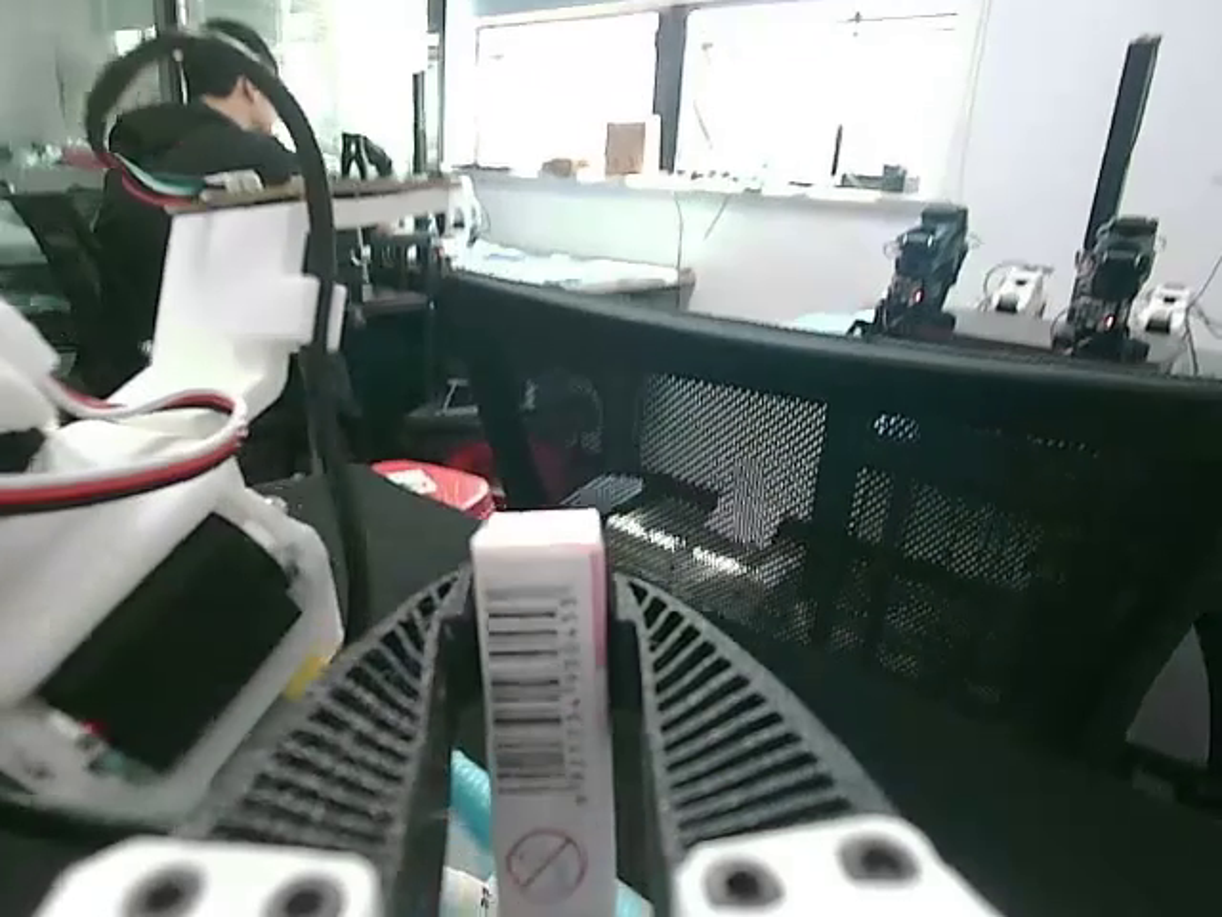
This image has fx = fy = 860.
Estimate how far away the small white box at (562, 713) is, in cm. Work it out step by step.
Real size ≈ 1.7 cm
Edge pixels: (485, 716), (607, 712)
Apparent size = √((607 − 485)² + (716 − 712)²) = 122 px
Distance from the camera = focal length × real size / apparent size = 860 × 1.7 / 122 = 12.0 cm
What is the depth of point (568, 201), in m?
2.807
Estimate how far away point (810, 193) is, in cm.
220.4
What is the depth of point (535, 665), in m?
0.120
